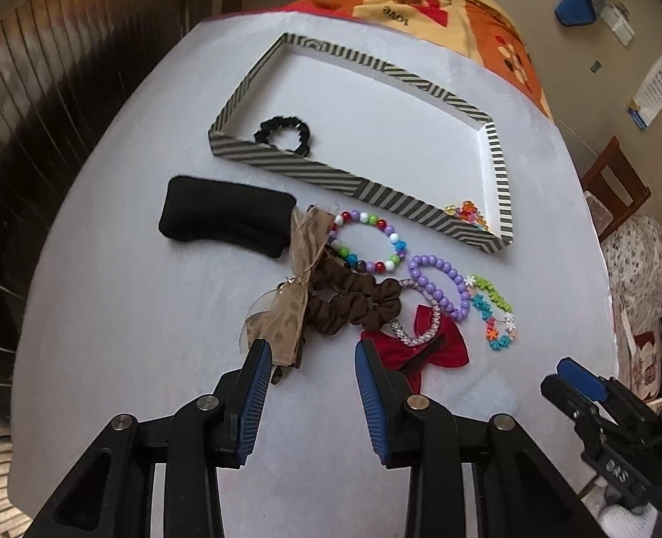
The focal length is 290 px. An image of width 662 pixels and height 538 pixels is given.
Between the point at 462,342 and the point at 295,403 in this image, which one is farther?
the point at 462,342

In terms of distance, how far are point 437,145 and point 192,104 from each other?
1.018ft

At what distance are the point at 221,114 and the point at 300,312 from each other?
19.9cm

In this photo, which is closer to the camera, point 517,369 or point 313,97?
point 517,369

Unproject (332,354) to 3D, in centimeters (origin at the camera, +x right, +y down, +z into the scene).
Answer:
(0.2, 6.7, 22.2)

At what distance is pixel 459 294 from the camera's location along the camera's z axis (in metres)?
0.28

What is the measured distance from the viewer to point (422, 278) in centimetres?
25.4

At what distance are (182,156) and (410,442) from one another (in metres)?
0.29

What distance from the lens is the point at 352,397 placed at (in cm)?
21.3

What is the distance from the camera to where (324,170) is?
249mm

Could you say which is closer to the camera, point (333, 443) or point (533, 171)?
point (333, 443)

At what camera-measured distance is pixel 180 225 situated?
203 mm

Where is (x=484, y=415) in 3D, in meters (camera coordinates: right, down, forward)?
(0.129, 0.121, 0.197)

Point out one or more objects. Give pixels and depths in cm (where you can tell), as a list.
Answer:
- striped tray (295, 164): 25.2 cm
- tan ribbon bow (288, 305): 19.6 cm
- white table (124, 333): 18.1 cm
- sparkly band (414, 329)

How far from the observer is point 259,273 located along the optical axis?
0.23 meters

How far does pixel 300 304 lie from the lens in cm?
19.6

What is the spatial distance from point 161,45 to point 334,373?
25.81 inches

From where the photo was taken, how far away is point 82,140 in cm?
29.0
